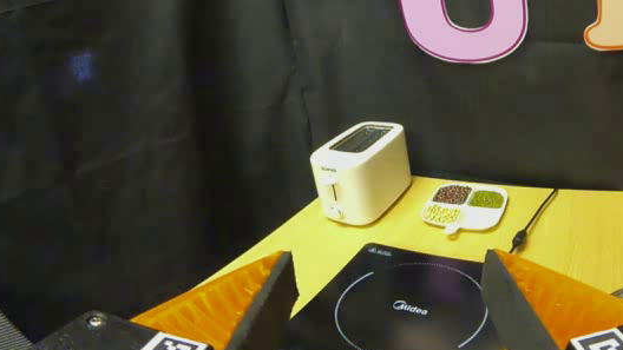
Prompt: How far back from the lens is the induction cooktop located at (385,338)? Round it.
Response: The induction cooktop located at (385,338) sits about 41 centimetres away.

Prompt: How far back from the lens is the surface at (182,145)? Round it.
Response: The surface at (182,145) sits about 79 centimetres away.

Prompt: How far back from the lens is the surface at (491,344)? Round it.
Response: The surface at (491,344) sits about 36 centimetres away.

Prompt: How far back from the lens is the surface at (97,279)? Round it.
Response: The surface at (97,279) sits about 74 centimetres away.

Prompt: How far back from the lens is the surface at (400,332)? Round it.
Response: The surface at (400,332) sits about 42 centimetres away.

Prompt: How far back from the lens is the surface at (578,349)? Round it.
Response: The surface at (578,349) sits about 7 centimetres away.

